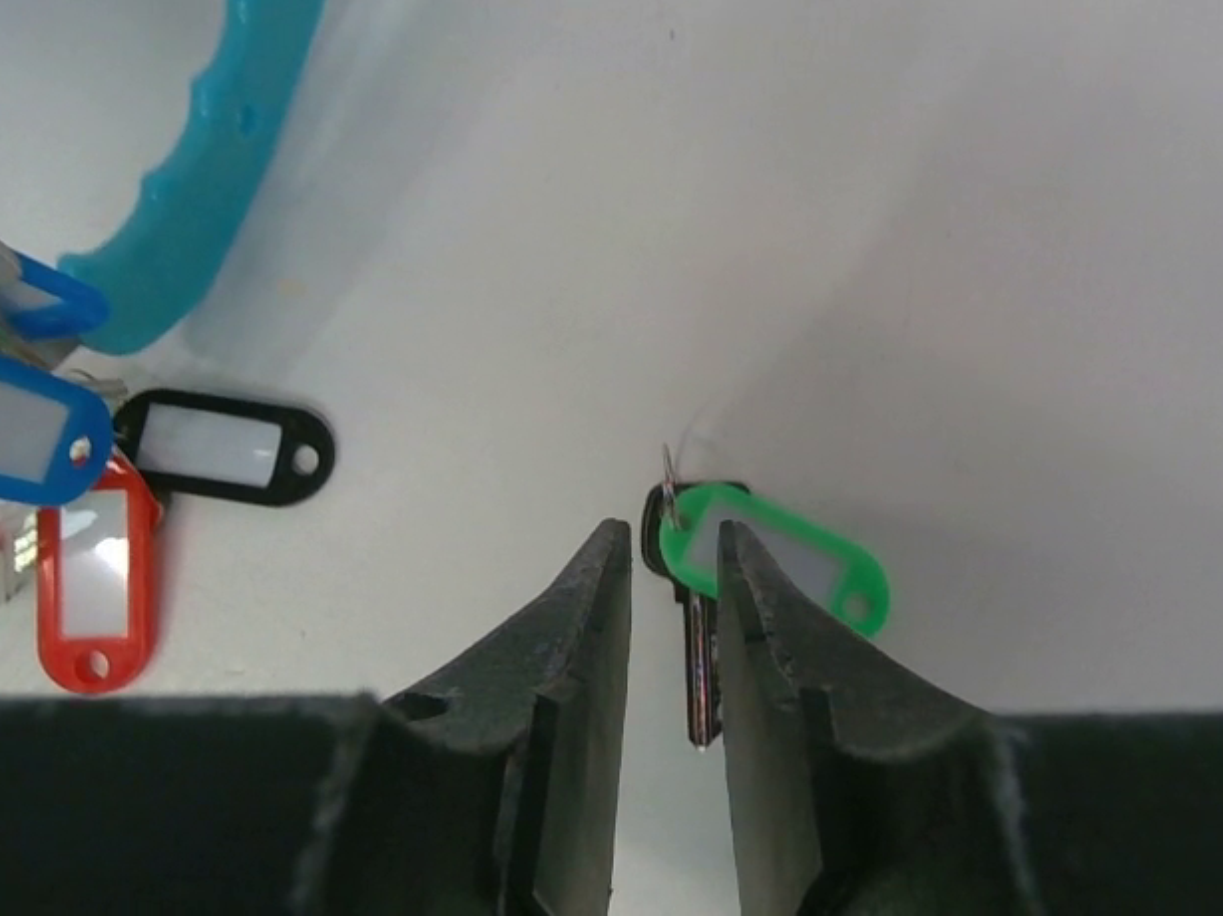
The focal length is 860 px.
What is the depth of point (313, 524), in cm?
18.1
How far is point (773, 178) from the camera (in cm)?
19.5
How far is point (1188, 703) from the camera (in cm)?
16.6
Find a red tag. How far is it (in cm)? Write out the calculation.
Location: (96, 588)
Endpoints: (38, 572), (154, 572)
Apparent size = 154 − 38 = 116 px
Actual size ≈ 2.4 cm
Depth = focal length × actual size / apparent size = 860 × 2.4 / 116 = 17.8 cm
